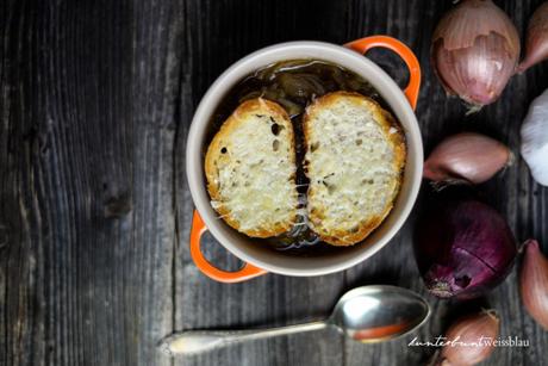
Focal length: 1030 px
| width (the red onion @ <464, 249>) | 2 inches |
| the toasted bread slice @ <350, 166> grip opening | 2 inches |
| the silver spoon @ <346, 318> real-world length | 7 inches |
| the toasted bread slice @ <350, 166> real-world length | 3 inches |
| the toasted bread slice @ <350, 166> z distance from camera | 23 inches |
